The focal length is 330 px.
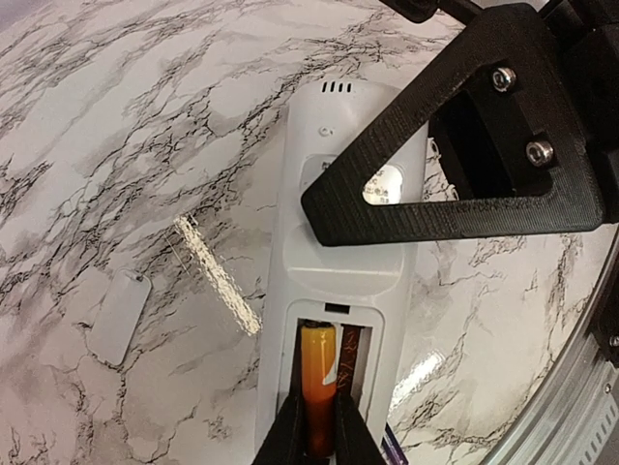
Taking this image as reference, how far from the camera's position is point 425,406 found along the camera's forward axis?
0.188 metres

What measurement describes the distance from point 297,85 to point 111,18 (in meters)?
0.247

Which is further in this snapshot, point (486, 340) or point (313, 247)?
point (486, 340)

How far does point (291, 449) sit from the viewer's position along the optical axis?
6.4 centimetres

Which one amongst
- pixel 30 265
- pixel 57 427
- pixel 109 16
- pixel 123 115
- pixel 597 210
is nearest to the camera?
pixel 597 210

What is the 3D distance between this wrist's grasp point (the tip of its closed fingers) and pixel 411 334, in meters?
0.126

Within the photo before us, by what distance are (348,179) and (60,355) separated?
0.216 metres

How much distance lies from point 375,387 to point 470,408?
0.510 ft

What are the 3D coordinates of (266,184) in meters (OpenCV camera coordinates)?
(-0.034, -0.038, 0.222)

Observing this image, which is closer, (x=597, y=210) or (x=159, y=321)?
(x=597, y=210)

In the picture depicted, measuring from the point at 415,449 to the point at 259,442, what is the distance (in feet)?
0.451

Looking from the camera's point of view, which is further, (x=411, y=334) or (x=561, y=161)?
(x=411, y=334)

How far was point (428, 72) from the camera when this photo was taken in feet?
0.238

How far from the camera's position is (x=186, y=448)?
159 mm

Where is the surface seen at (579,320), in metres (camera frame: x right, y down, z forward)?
(0.244, 0.074, 0.227)

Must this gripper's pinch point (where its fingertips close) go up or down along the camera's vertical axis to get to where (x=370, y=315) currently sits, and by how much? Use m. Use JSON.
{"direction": "up", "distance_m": 0.032}

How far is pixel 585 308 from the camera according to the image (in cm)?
23.2

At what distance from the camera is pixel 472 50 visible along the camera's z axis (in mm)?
68

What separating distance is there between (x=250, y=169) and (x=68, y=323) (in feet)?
0.549

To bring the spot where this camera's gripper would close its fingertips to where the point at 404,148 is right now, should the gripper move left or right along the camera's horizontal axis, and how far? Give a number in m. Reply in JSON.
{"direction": "right", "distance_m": 0.024}

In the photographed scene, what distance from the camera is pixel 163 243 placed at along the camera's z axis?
19.8 cm

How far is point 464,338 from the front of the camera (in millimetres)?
207

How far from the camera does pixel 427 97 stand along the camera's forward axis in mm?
73

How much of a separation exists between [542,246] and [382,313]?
0.789ft

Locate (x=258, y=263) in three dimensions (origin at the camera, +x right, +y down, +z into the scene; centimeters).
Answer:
(-3.6, 1.5, 20.3)

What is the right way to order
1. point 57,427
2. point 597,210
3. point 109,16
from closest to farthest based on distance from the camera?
point 597,210
point 57,427
point 109,16

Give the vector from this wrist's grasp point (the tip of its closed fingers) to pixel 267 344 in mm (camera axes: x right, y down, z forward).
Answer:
(-16, -21, 2)
